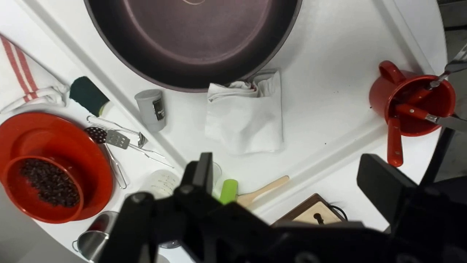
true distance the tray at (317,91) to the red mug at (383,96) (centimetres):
10.1
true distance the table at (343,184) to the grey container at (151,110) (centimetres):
38.7
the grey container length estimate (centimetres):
7.7
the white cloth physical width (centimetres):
12.9
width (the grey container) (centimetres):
4.3
